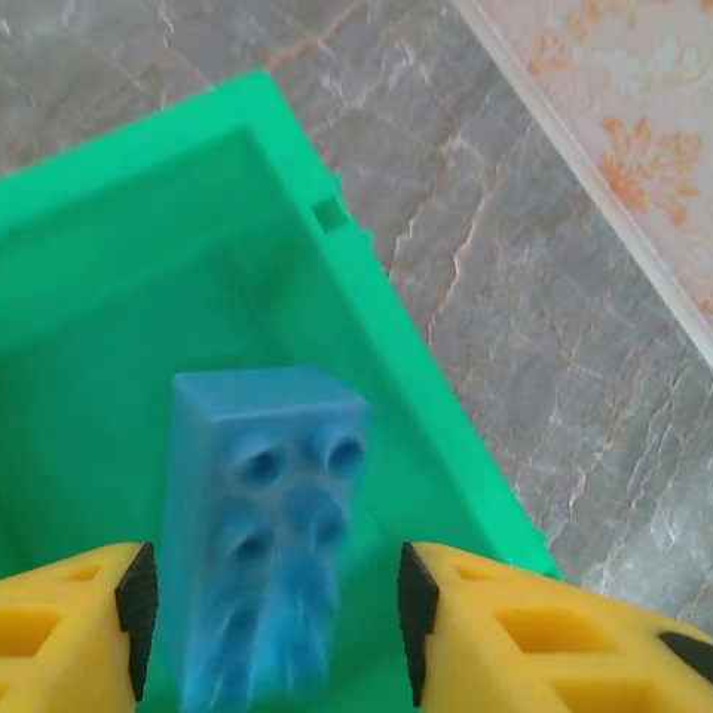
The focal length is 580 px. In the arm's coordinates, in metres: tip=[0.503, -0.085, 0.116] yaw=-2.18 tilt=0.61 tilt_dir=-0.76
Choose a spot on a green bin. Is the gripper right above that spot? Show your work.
Green bin: pixel (94, 208)
Spot straight below the gripper: (247, 505)
Error right in the image ≈ -0.037 m
Error up in the image ≈ 0.068 m
Image right, in the arm's axes = (cos(yaw), sin(yaw)) = (cos(-2.18), sin(-2.18)) = (-0.572, -0.820)
Image up, in the arm's axes = (-sin(yaw), cos(yaw)) = (0.820, -0.572)
Move = error right * image right + error up * image up = -0.037 * (-0.572, -0.820) + 0.068 * (0.820, -0.572) = (0.077, -0.009) m
Target = tip + move = (0.503, -0.085) + (0.077, -0.009) = (0.580, -0.094) m
Length of the move = sqrt(0.077^2 + (-0.009)^2) = 0.078 m
Lined up (within 0.02 m)? 0.078 >= 0.02, so no
